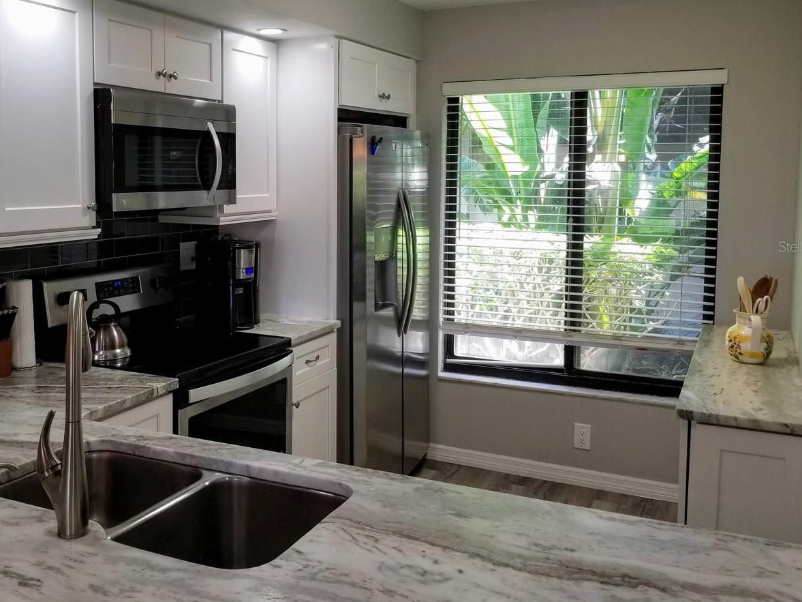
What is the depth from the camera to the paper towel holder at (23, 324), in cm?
281.9
